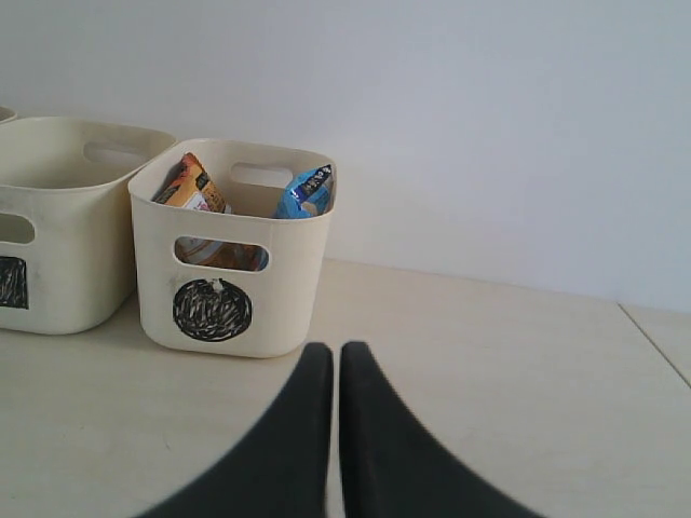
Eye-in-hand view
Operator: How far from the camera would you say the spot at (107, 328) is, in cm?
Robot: Around 50.2 cm.
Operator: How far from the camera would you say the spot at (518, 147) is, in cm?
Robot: Around 63.4 cm.
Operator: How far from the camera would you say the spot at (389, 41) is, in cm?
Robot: Around 59.7 cm.
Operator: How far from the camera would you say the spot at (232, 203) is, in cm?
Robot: Around 66.4 cm.
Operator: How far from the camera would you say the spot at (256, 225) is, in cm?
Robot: Around 41.9 cm.
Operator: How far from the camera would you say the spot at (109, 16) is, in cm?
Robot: Around 60.8 cm.
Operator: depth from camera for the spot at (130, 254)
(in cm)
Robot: Around 51.4 cm.
